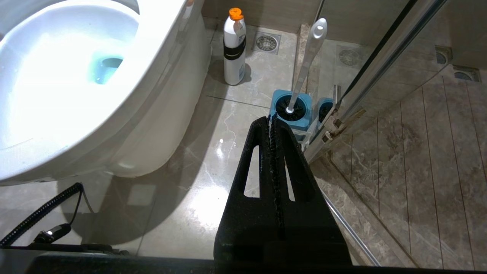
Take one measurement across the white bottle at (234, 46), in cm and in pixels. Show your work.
Actual size ≈ 6.5 cm
Endpoints: (223, 46), (245, 46)
Size in pixels = 245 − 223 = 22 px
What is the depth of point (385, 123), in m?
0.813
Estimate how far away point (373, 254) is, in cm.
61.6
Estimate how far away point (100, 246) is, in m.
0.568
